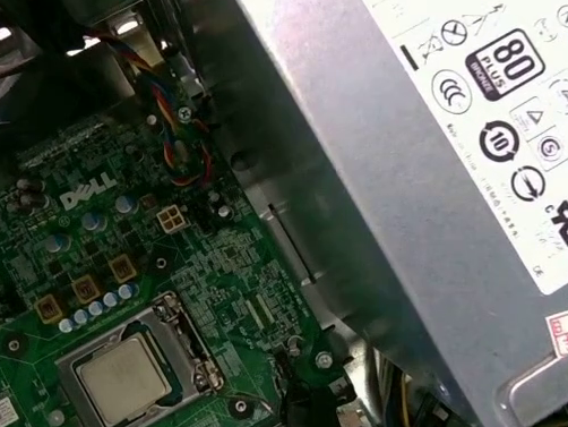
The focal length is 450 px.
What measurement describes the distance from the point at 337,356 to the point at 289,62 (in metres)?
0.170

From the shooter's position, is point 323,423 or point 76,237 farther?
point 76,237

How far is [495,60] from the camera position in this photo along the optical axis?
74mm

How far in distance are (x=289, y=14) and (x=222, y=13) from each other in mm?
22

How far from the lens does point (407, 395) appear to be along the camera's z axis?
20.8 centimetres

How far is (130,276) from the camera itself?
0.658 feet

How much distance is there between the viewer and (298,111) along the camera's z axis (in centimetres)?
7.4

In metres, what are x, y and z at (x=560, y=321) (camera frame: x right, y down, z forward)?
(0.044, 0.017, 0.071)

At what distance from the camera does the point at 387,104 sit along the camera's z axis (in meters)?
0.072

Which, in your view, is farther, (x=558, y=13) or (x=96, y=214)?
(x=96, y=214)

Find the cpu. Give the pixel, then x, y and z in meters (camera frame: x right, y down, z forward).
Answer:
[123, 379], at (-0.071, 0.074, 0.197)

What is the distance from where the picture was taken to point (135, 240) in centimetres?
20.9

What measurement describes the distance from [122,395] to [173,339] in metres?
0.033

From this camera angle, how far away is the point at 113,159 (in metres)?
0.212

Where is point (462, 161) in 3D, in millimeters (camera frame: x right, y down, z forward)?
(29, -8, 72)

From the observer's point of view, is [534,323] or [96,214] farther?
[96,214]

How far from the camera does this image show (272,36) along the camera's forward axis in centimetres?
7.3

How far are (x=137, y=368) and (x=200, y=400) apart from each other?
32 millimetres
